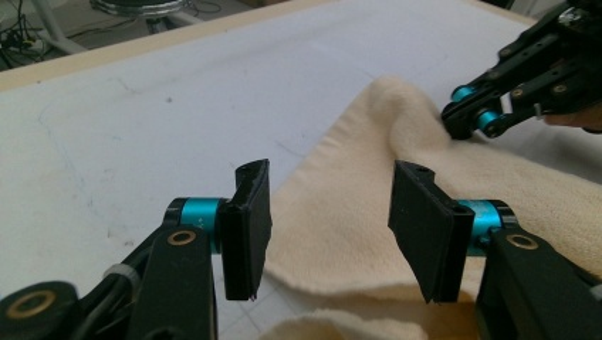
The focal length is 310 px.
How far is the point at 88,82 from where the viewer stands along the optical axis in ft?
0.940

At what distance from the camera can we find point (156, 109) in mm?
268

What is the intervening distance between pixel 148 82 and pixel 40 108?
0.088m

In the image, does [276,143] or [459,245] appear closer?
[459,245]

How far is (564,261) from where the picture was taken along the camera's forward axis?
61mm

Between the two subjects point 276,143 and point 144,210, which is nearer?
point 144,210

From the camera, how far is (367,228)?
0.659 feet

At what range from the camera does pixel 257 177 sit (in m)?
0.091

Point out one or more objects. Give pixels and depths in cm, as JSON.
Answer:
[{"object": "cloth", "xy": [341, 213], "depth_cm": 20.8}]

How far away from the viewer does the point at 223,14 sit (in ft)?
6.247

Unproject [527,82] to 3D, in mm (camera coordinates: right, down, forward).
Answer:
(151, -58, 204)

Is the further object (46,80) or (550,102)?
(46,80)

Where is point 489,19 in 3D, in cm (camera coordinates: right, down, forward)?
(29.4, -23.7, 47.8)

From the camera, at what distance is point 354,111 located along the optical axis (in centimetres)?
25.3

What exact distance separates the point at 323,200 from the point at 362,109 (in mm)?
86

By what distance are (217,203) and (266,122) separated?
0.193 meters

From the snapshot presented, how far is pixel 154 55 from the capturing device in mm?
327

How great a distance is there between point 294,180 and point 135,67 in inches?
8.50
